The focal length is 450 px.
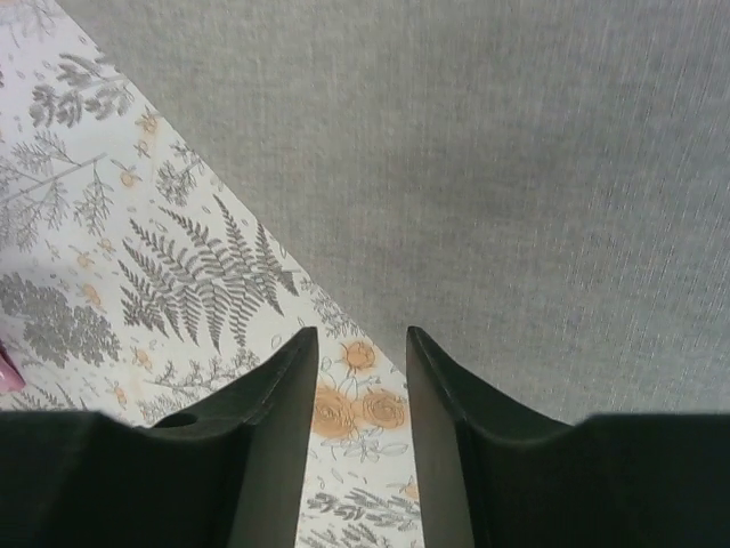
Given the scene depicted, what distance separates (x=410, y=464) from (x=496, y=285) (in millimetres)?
140

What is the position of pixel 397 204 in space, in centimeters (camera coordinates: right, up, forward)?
(1.5, 3.4, 20.9)

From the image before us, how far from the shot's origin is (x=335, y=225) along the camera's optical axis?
0.224 metres

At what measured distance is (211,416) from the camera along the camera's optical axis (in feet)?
0.248

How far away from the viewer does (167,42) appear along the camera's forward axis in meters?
0.215

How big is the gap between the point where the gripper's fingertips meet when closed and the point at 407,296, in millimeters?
82

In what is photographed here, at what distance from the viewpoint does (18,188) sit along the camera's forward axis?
0.305 metres

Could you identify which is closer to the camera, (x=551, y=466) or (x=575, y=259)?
(x=551, y=466)

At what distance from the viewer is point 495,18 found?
16.4cm

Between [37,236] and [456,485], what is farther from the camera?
[37,236]

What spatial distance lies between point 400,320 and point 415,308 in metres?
0.011

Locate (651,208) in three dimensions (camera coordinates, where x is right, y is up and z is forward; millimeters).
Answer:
(111, 27, 172)

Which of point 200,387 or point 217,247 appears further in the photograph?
point 200,387

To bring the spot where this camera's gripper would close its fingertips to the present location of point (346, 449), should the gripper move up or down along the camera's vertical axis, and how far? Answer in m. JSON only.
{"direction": "down", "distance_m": 0.095}

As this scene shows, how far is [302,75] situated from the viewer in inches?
7.80

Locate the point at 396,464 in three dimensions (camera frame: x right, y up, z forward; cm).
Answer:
(2.0, -11.9, 28.8)

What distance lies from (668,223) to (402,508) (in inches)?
9.48

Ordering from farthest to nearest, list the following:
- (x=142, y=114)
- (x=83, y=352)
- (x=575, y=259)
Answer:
1. (x=83, y=352)
2. (x=142, y=114)
3. (x=575, y=259)

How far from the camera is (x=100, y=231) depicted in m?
0.294

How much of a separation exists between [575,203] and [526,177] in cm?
2.2

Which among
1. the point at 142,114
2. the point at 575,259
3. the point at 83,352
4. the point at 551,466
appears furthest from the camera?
the point at 83,352

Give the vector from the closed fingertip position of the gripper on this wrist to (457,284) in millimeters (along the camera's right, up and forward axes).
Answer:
(46, 16, 66)

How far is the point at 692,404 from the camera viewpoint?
0.200 m

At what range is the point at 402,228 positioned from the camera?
213 millimetres

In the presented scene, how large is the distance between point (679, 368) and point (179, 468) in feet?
0.714

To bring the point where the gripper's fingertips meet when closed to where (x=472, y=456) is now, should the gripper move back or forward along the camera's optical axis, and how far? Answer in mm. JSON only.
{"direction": "back", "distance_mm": 86}

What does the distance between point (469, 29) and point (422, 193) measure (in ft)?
0.220
